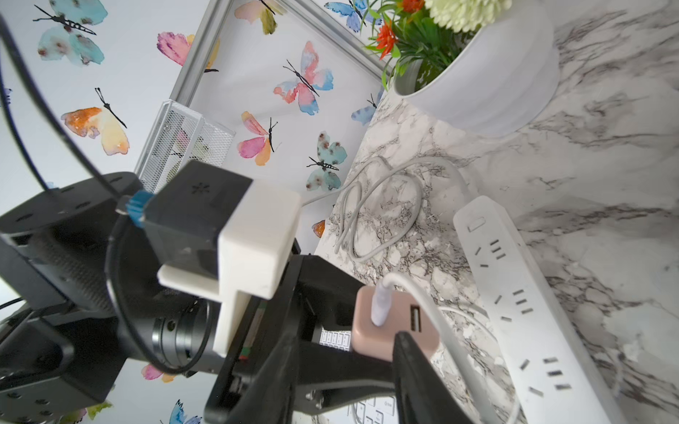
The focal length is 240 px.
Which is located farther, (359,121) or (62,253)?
(359,121)

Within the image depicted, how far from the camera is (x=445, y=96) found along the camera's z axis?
0.701 ft

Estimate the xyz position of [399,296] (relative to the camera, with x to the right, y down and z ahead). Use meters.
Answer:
(0.030, 0.039, 0.119)

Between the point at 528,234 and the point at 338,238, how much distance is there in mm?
354

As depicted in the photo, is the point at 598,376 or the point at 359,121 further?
the point at 359,121

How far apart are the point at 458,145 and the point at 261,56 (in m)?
0.488

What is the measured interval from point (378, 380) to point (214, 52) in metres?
0.649

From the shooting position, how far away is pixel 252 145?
1.949ft

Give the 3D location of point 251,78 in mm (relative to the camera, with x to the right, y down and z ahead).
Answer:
(-205, -291, 564)

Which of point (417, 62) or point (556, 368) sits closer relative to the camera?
point (556, 368)

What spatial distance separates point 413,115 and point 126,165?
614mm

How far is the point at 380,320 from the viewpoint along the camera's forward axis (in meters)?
0.111

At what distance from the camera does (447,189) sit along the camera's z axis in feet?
1.006

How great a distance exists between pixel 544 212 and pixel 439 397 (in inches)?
8.12

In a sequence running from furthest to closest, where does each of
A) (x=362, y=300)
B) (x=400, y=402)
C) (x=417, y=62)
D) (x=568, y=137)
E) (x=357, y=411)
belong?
(x=357, y=411) → (x=417, y=62) → (x=568, y=137) → (x=362, y=300) → (x=400, y=402)

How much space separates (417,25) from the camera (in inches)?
7.96

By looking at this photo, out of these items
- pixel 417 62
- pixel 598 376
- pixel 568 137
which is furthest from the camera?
pixel 417 62

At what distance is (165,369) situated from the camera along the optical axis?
13.1 centimetres

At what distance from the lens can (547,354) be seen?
0.152 metres

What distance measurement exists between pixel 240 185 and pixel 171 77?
0.600 meters

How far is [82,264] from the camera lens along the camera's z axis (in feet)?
0.347

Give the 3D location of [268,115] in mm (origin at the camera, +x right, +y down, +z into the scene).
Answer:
(-174, -221, 591)

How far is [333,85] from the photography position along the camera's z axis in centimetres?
62.3
